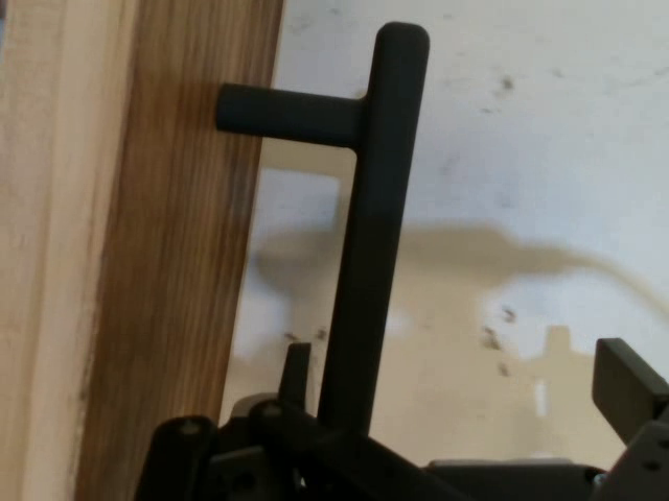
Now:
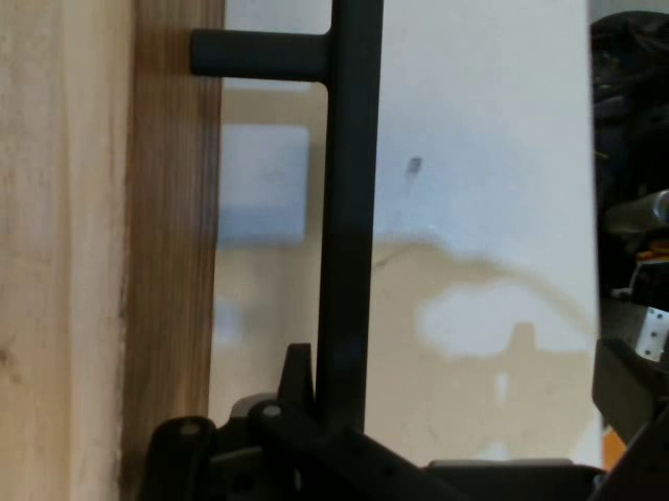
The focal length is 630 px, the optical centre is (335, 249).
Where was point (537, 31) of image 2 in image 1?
out of view
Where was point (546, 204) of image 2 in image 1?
out of view
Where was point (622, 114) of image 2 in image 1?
out of view
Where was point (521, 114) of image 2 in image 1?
out of view
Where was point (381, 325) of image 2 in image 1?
out of view
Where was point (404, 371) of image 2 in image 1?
out of view
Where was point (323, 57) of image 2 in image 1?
moved
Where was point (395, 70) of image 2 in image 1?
out of view
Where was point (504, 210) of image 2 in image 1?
out of view
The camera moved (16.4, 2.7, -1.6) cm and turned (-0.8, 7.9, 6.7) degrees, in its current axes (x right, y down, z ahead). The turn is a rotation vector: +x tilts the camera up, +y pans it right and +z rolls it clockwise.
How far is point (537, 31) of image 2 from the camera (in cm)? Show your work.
Same point in image 1: out of view, so can't triangulate
Depth by eye: about 25.3 cm
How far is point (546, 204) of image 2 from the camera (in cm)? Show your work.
Same point in image 1: out of view, so can't triangulate
Depth by eye: about 25.3 cm
